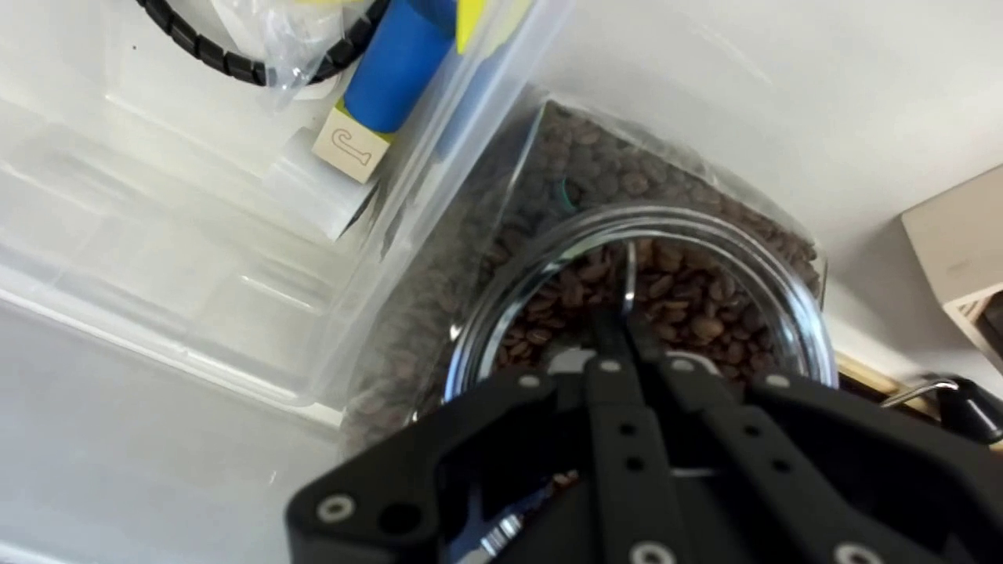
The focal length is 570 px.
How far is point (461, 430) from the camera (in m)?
0.10
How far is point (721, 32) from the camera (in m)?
0.24
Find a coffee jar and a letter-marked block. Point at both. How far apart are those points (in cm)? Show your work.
Coffee jar: at (642, 222), depth ≈ 17.3 cm
Letter-marked block: at (352, 144), depth ≈ 26.8 cm
Difference across the image ≈ 12.2 cm
Depth difference = 26.8 − 17.3 = 9.5 cm
Distance = √(difference across the image² + depth difference²) = √(12.2² + 9.5²) = 15.5 cm
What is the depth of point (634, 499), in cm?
7.9
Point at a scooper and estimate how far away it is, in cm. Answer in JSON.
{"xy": [631, 274], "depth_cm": 18.9}
